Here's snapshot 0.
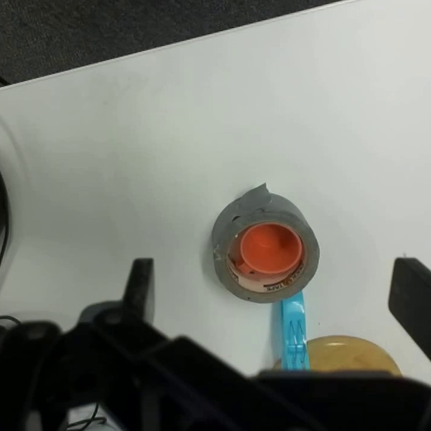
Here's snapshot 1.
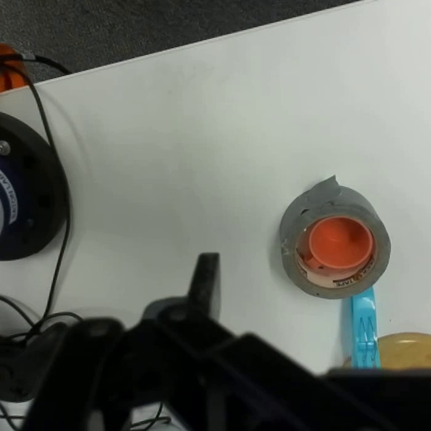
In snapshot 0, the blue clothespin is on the right.
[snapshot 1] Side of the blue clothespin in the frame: right.
